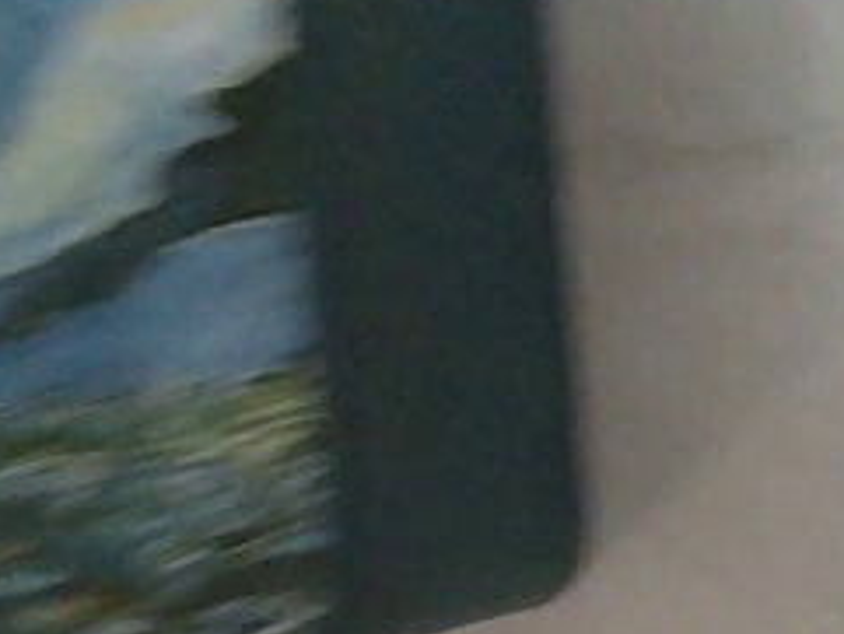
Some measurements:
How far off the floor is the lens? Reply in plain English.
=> It's 18.8cm up.
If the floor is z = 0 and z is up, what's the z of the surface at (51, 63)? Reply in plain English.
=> It's 7.6cm up.
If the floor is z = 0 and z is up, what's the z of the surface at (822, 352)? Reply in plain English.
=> Its height is 0.0cm.
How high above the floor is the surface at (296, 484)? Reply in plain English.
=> Its height is 7.5cm.
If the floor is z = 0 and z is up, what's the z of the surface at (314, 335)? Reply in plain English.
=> Its height is 7.5cm.
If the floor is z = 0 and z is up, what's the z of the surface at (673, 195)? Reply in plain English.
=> It's 0.0cm up.
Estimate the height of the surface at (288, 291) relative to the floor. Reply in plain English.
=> It's 7.6cm up.
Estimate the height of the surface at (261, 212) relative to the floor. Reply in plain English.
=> It's 7.6cm up.
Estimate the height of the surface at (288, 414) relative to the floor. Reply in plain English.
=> Its height is 7.5cm.
